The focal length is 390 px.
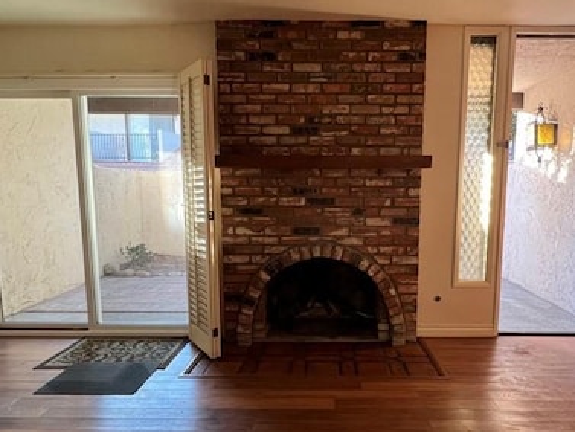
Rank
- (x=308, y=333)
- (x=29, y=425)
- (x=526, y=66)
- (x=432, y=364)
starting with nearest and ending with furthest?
(x=29, y=425)
(x=432, y=364)
(x=308, y=333)
(x=526, y=66)

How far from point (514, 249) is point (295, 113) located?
3.95 metres

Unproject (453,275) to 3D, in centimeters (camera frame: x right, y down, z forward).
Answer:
(137, 49, 309)

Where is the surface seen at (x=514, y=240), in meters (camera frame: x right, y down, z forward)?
(3.14, 0.34, 5.16)

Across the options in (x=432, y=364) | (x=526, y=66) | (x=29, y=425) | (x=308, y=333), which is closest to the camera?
(x=29, y=425)

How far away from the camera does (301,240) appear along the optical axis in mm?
3059

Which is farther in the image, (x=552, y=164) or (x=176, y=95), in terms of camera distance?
(x=552, y=164)

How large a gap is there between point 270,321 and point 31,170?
284 centimetres

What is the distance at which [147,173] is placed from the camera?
11.6 ft

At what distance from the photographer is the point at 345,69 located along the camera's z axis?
116 inches

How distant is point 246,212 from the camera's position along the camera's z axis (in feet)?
10.1

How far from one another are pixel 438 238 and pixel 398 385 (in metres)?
1.23

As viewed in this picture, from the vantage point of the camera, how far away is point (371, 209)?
3.01 m

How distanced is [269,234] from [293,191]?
0.38 m

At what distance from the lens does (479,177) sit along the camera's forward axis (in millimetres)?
3072

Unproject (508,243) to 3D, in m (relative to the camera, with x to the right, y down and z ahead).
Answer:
(3.13, 0.39, 5.30)

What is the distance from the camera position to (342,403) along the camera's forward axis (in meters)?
2.20

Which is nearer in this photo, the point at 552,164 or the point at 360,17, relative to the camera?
the point at 360,17

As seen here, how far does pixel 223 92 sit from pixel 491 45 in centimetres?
210

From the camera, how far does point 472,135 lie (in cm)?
307

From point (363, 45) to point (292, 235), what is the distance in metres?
1.51

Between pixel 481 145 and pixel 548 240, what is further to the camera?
pixel 548 240

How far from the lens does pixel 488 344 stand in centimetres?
296
